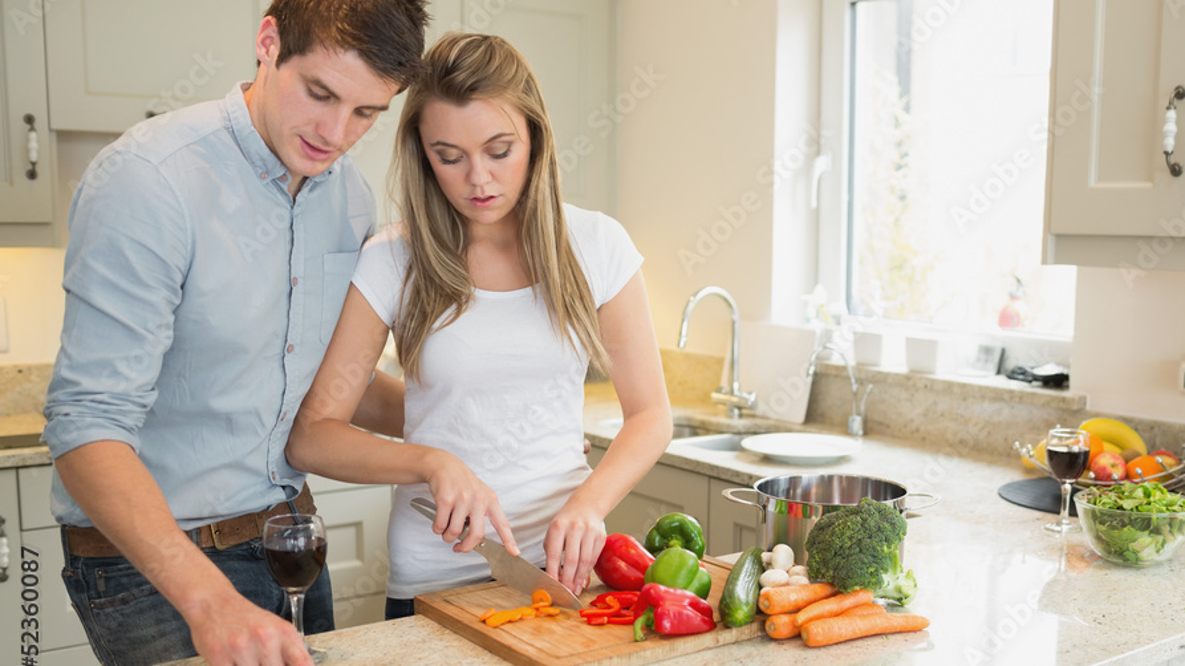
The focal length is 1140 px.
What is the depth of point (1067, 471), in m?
2.03
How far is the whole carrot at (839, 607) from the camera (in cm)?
145.6
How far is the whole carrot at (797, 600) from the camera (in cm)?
145.4
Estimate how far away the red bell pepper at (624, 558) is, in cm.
160.0
